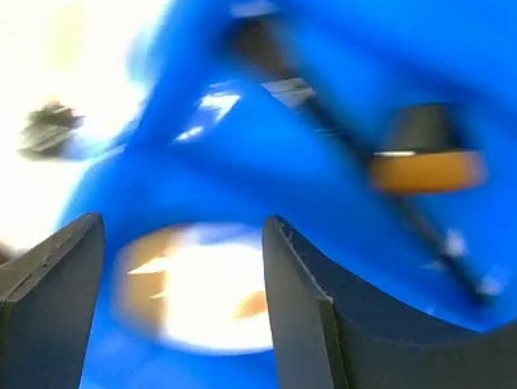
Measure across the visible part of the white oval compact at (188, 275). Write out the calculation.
True size ≈ 5.8 cm
Opposite edges: (184, 226), (196, 349)
Apparent size = √((196 - 184)² + (349 - 226)²) = 124 px
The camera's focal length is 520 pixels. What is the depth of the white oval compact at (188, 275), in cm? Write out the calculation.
Distance = focal length × true size / apparent size = 520 × 5.8 / 124 = 24.3 cm
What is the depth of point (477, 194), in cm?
24.3
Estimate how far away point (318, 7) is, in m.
0.242
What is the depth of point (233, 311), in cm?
23.4
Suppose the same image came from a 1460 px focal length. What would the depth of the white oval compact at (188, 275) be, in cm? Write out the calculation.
Distance = focal length × true size / apparent size = 1460 × 5.8 / 124 = 68.3 cm
